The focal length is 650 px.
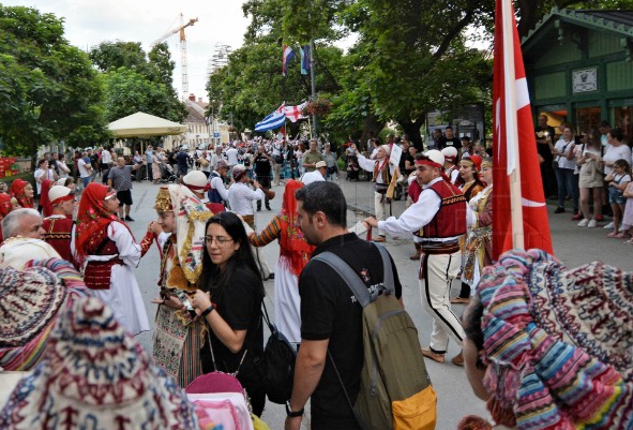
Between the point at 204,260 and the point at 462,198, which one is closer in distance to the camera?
the point at 204,260

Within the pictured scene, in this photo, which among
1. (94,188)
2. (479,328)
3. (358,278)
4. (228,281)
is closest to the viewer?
(479,328)

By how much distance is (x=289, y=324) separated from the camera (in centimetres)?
636

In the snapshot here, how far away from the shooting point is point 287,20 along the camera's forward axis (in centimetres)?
1522

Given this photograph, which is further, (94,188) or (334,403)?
(94,188)

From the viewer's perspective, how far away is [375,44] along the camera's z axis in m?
16.6

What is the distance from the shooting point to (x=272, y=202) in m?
22.1

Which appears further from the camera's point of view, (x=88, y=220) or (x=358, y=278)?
(x=88, y=220)

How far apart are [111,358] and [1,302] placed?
916 mm

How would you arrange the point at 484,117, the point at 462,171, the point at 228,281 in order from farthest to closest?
1. the point at 484,117
2. the point at 462,171
3. the point at 228,281

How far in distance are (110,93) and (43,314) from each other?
54.1 metres

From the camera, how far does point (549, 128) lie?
16962 millimetres

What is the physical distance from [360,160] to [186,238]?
40.3 feet

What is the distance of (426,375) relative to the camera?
9.96ft

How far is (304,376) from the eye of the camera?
2.92 m

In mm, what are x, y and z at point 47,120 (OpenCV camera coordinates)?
(-10651, -3731, 25042)

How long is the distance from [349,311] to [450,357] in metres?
3.98

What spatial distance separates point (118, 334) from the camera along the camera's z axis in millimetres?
1300

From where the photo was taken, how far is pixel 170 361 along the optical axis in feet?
12.8

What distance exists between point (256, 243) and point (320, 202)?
104 inches

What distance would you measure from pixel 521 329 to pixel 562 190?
14.7 m

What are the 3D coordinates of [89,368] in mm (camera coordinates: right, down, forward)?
(-456, 308, 1289)

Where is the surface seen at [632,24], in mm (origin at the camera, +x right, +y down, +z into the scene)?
(6258, -3786, 13019)
